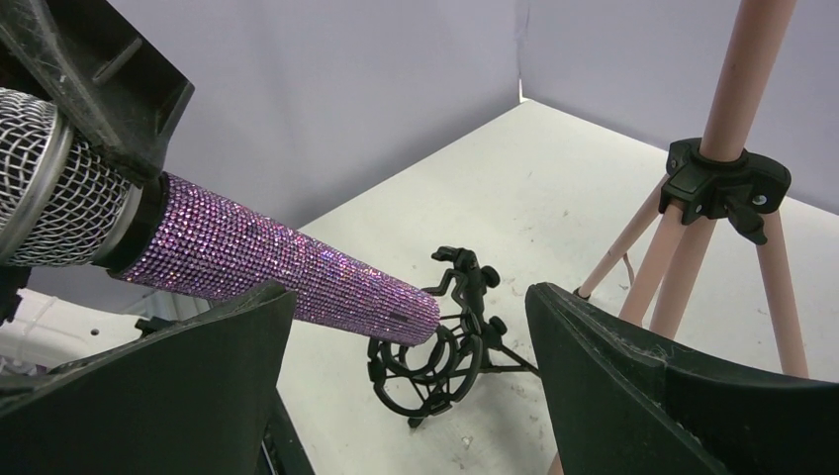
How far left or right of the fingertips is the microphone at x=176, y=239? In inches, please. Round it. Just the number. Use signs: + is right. -3
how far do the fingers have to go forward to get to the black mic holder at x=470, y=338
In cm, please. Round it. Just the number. 8
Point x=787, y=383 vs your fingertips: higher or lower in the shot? lower
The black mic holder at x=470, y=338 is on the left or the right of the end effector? right
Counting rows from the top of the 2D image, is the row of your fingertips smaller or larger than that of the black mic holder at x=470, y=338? smaller
